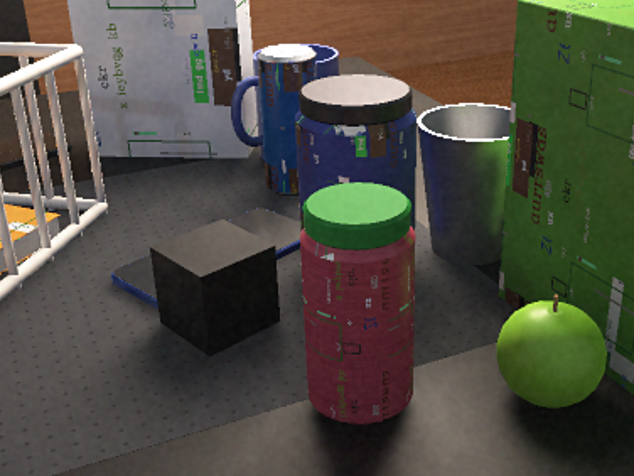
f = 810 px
the point at [201, 223] depth: 0.73 m.
the can located at [280, 110] depth: 0.73 m.
the jar located at [358, 301] depth: 0.43 m.
the cube located at [216, 286] depth: 0.53 m.
the point at [365, 394] depth: 0.46 m.
the point at [557, 363] depth: 0.45 m.
d(the point at [557, 363], the can located at [280, 110]): 0.38 m.
